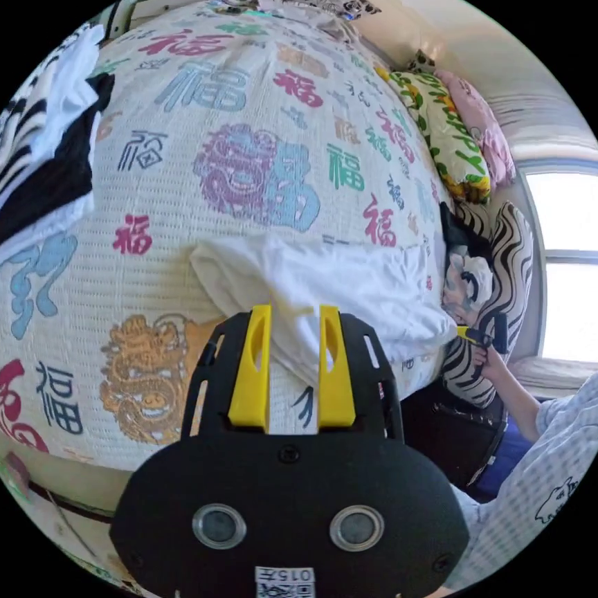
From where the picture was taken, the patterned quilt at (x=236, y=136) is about 0.190 m away.
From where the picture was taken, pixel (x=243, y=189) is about 0.200 m away.
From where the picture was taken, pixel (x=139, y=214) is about 0.145 m away.
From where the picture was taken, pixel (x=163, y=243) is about 0.161 m away.
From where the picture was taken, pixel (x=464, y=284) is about 0.532 m away.
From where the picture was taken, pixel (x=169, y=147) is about 0.149 m away.
